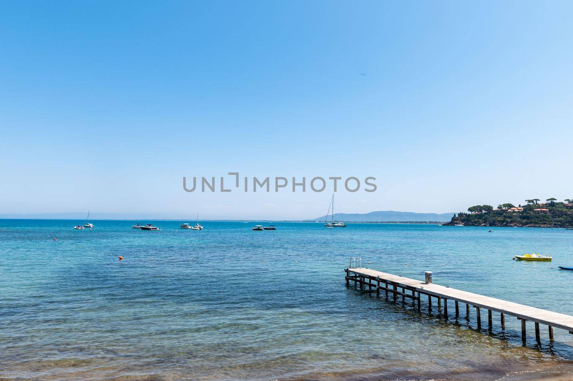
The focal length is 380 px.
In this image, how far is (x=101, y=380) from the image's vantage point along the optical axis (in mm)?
12112

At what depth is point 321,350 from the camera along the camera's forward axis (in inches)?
597

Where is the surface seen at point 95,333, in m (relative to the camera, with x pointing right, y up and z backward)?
(-8.55, -6.42, -16.85)

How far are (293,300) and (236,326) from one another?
680 cm

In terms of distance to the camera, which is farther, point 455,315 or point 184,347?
point 455,315

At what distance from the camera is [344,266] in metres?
42.8

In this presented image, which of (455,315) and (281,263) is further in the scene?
(281,263)

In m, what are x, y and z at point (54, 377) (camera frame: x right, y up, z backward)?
(-7.57, -6.12, -12.32)

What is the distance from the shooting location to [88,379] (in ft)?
39.8

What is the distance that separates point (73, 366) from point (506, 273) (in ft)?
126

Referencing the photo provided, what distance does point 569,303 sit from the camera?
24505 millimetres

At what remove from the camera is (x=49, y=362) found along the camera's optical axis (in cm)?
1353

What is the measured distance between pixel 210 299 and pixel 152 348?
9232 millimetres

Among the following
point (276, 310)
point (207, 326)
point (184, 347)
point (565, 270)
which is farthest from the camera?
point (565, 270)

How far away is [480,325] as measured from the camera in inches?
766

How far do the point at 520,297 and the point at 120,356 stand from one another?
24.9 meters

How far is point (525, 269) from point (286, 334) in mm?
34670

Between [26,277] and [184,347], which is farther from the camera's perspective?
[26,277]

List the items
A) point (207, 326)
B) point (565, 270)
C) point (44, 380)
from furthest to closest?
point (565, 270) → point (207, 326) → point (44, 380)

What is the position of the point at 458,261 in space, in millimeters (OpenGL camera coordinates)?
(21968, -9105, -49288)

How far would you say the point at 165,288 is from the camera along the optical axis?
28005mm

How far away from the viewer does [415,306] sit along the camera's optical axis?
24.8 metres

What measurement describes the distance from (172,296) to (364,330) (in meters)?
13.2
